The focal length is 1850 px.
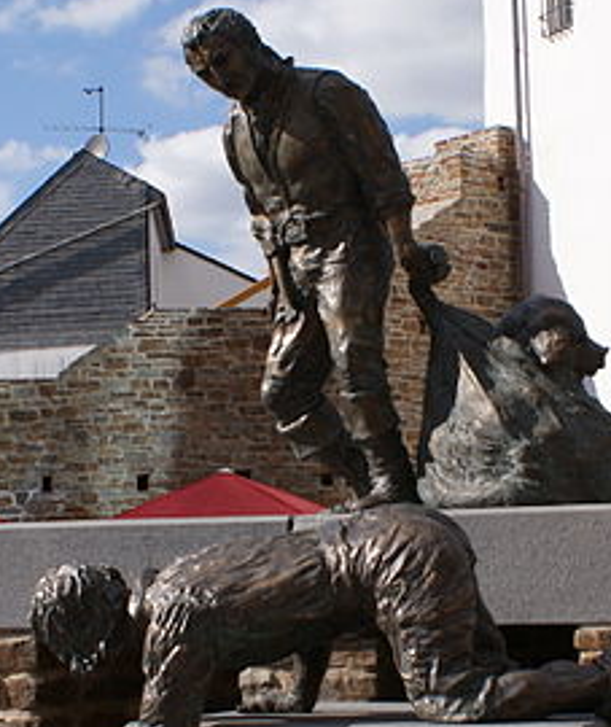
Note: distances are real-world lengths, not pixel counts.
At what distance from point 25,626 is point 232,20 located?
6.33 ft

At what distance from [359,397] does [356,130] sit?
2.71 feet

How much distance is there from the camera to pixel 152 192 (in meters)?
33.4

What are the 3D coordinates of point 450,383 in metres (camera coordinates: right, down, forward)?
(0.46, 0.06, 5.92)

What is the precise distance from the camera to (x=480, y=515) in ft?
16.6

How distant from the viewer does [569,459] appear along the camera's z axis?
5544 mm

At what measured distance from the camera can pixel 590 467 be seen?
5564 millimetres

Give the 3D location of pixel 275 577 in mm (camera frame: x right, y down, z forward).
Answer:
(-70, 505, 4352)

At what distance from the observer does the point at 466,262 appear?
2442 cm

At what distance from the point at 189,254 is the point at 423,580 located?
3307 cm

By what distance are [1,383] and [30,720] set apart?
18471 mm

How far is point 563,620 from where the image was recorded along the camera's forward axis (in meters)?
4.95

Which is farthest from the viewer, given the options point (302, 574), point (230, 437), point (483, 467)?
point (230, 437)

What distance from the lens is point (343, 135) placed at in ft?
18.9

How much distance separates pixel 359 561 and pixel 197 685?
474 mm

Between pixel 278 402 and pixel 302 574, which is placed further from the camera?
pixel 278 402

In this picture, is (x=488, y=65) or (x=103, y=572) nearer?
(x=103, y=572)

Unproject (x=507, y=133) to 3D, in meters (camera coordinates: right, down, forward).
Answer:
(2.72, -3.10, 25.25)

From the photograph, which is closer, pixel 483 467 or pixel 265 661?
pixel 265 661

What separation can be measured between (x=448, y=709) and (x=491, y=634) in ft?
1.27

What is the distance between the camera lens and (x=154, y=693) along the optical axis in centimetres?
417

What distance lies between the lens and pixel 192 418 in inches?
920

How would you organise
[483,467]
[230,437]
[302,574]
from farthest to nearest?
1. [230,437]
2. [483,467]
3. [302,574]
